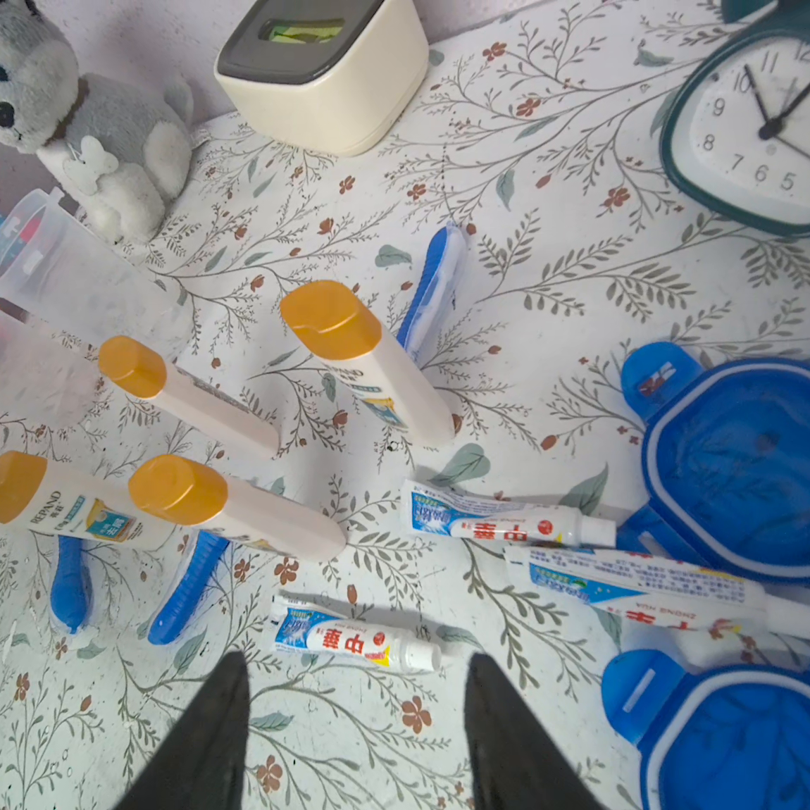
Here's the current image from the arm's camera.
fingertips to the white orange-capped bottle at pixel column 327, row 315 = left by 1 centimeter, then up by 4 centimeters, then forward by 11 centimeters
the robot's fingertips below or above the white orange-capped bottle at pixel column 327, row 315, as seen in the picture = below
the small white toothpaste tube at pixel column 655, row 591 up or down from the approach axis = down
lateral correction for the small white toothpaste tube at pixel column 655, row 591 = right
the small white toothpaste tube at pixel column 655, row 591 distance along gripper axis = 8 centimeters
